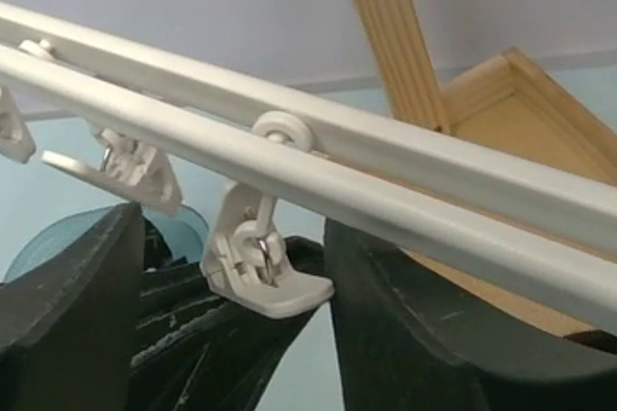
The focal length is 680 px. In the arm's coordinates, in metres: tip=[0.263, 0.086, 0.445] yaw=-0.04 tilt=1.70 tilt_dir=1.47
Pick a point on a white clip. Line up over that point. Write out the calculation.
White clip: pixel (248, 267)
Where the gripper would land: (232, 217)
Gap right in the image ≈ -0.001 m
Gap up in the image ≈ -0.006 m
Image right, in the arm's axes = (cos(yaw), sin(yaw)) = (cos(-0.04), sin(-0.04)) = (0.999, -0.040)
Image up, in the arm's axes = (-sin(yaw), cos(yaw)) = (0.040, 0.999)
Move = gap right * image right + gap up * image up = -0.001 * (0.999, -0.040) + (-0.006) * (0.040, 0.999) = (-0.001, -0.006) m
Target = tip + move = (0.263, 0.086) + (-0.001, -0.006) = (0.262, 0.080) m
Distance to move = sqrt((-0.001)^2 + (-0.006)^2) = 0.006 m
Lined up before the move (within 0.02 m)? 0.006 < 0.02, so yes
